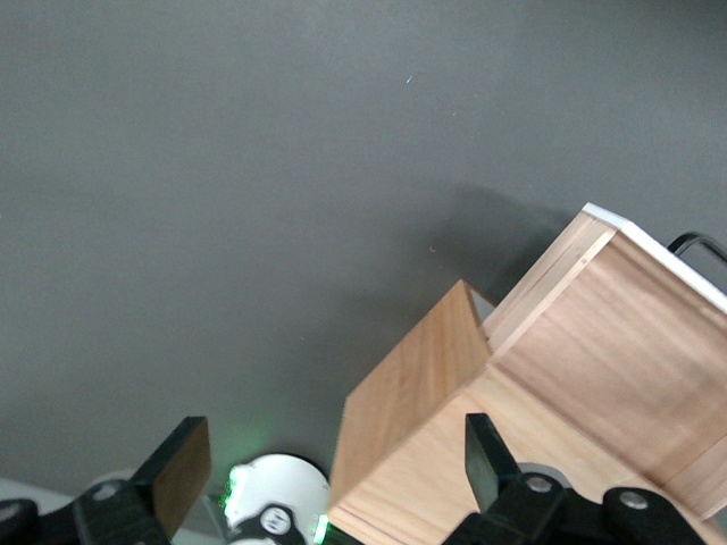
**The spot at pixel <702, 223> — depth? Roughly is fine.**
~21 in

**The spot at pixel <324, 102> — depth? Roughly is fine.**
~20 in

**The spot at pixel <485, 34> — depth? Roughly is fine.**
~19 in

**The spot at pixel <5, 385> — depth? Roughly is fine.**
~29 in

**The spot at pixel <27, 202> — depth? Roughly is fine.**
~24 in

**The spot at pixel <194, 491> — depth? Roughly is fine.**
~5 in

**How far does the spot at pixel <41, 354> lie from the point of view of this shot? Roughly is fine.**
~28 in

